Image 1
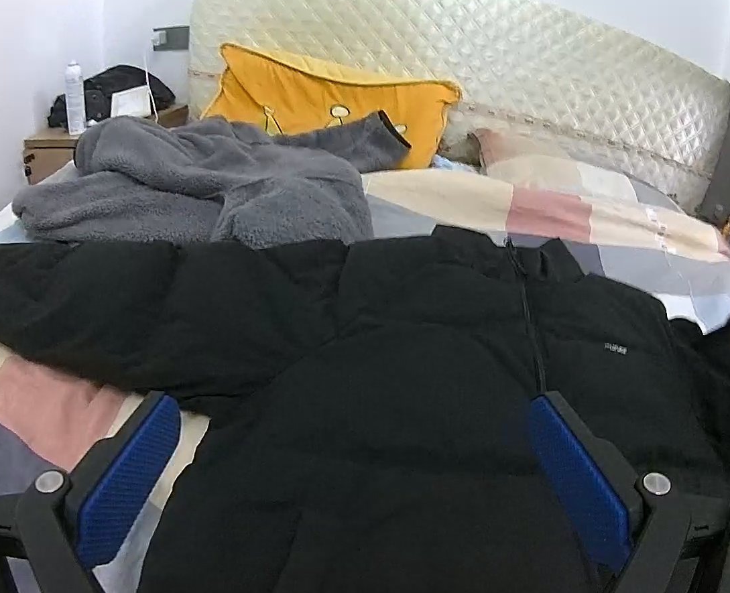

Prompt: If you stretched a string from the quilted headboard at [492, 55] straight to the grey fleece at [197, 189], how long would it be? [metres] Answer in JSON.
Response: {"result_m": 0.856}

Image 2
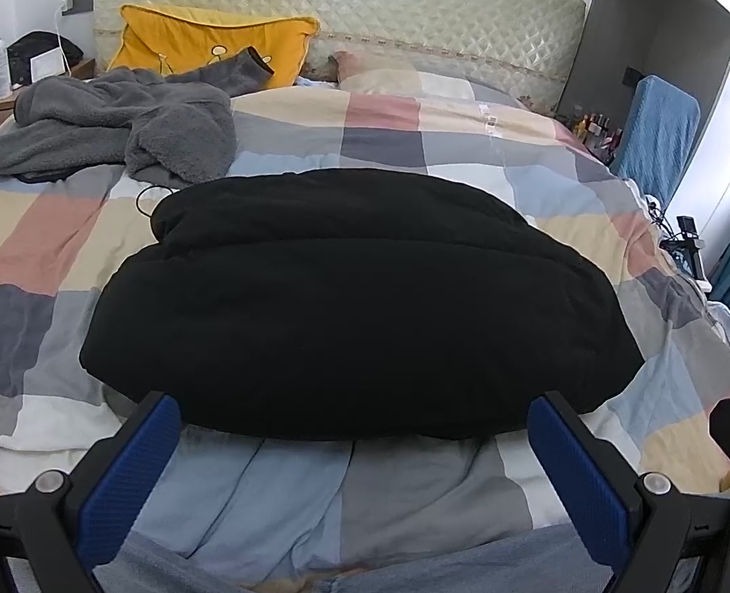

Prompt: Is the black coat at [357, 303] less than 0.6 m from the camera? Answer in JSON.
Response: {"result": true}

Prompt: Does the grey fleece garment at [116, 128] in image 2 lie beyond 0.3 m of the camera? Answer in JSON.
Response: {"result": true}

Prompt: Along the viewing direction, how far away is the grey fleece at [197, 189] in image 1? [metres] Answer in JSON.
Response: {"result_m": 0.549}

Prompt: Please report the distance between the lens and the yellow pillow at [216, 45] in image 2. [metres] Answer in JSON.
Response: {"result_m": 0.996}

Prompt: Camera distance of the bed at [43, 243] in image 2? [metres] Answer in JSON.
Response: {"result_m": 0.482}

